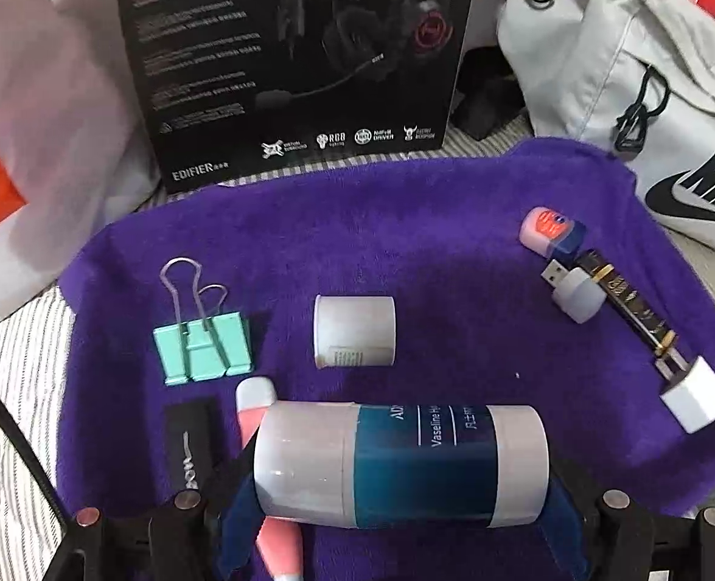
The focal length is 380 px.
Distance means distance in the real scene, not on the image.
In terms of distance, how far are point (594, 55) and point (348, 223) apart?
0.20m

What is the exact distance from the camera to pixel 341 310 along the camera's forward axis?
0.14 metres

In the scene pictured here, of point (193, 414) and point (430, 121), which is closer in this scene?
point (193, 414)

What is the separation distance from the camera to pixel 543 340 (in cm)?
16.6

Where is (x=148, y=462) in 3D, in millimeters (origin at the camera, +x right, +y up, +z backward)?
(-93, -70, -131)

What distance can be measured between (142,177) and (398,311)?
0.20m

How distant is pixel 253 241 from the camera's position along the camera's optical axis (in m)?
0.19

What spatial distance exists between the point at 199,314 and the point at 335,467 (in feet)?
0.40

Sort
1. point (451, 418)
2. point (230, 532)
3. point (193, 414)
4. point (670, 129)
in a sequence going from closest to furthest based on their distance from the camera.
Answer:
1. point (230, 532)
2. point (451, 418)
3. point (193, 414)
4. point (670, 129)

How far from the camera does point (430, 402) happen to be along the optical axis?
0.489 ft

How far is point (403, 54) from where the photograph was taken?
0.672 ft

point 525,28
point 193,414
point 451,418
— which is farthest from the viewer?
point 525,28

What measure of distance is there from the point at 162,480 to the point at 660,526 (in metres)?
0.17

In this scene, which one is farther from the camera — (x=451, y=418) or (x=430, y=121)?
(x=430, y=121)

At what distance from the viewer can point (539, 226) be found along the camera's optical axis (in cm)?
19.2

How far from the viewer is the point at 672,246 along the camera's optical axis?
0.563 feet

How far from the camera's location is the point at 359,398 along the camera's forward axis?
151 millimetres

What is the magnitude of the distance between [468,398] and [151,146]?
253 mm

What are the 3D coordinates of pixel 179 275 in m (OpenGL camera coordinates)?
(-0.094, 0.010, -0.181)

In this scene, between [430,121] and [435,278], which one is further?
[430,121]

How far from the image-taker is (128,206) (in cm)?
22.1

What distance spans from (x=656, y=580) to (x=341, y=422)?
0.17 metres

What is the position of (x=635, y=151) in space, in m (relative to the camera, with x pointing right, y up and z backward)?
(0.185, 0.102, -0.191)
